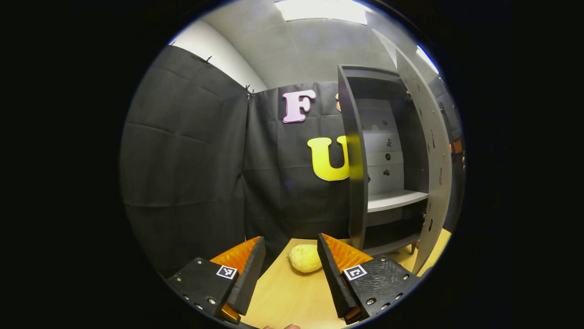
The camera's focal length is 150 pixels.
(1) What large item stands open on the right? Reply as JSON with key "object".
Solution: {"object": "cabinet"}
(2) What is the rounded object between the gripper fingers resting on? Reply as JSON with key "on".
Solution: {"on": "wooden table"}
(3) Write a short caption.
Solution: A two-fingered gripper reaches toward a yellow object on a table, with an open cabinet and letters on a black curtain behind.
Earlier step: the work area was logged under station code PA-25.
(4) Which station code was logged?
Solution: The station code logged was PA-25.
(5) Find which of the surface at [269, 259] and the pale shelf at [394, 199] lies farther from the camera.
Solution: The surface at [269, 259] is further.
